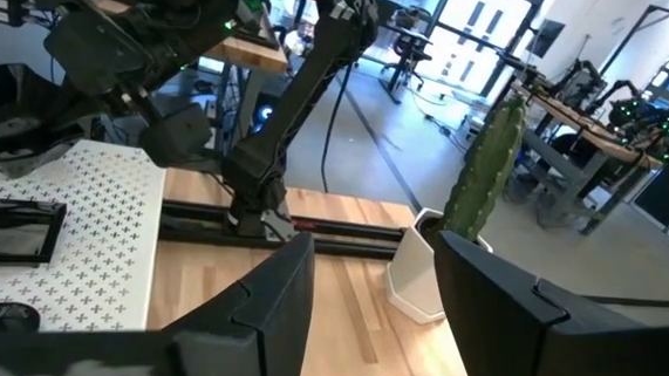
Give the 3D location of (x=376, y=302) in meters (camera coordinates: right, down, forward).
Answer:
(0.069, 0.185, 0.614)

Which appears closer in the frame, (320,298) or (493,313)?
(493,313)

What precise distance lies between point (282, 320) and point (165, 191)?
626 millimetres

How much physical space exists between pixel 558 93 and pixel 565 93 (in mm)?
59

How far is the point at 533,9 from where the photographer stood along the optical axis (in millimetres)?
4455

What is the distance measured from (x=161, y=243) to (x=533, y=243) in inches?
116.89

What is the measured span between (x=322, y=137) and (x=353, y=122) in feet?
1.99

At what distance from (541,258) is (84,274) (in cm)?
302.5

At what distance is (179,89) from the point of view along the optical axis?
2.46 metres

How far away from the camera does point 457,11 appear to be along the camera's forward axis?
463.7 cm

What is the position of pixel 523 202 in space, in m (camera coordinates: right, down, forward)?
(1.760, 0.131, 3.488)

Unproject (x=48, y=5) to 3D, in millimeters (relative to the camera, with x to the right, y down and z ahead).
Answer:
(-223, -143, 301)

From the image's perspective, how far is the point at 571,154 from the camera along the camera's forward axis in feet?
10.43

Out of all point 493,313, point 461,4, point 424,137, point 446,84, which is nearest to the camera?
point 493,313

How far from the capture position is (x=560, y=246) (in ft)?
9.86

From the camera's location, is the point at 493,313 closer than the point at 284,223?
Yes

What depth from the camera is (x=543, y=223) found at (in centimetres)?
323.3

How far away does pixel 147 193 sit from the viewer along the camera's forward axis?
0.41 meters

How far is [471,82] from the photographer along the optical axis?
5028mm

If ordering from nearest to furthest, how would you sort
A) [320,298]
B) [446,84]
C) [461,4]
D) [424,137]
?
[320,298], [424,137], [461,4], [446,84]

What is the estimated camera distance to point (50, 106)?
348mm

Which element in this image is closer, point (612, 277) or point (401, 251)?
point (401, 251)

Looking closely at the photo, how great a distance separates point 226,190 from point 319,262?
0.21 m
